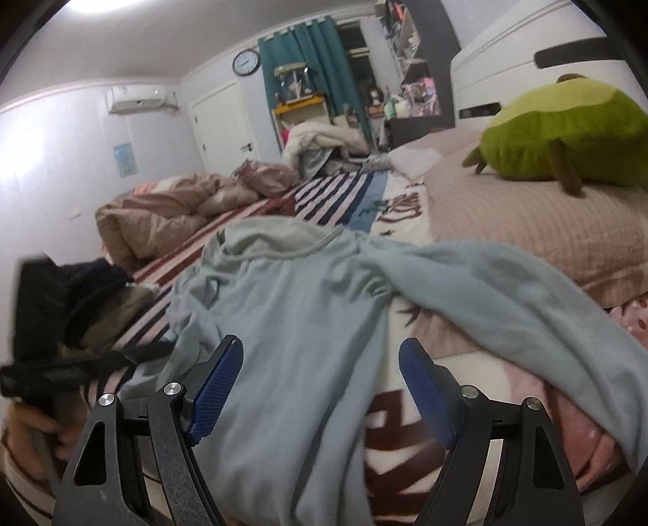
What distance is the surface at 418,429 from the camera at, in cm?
14.2 cm.
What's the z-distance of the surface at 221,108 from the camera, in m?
2.757 m.
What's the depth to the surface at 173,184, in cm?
108.2 cm.
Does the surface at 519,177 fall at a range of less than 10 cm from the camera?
Nope.
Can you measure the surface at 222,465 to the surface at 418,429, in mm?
152 mm.
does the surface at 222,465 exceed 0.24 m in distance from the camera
Nope.
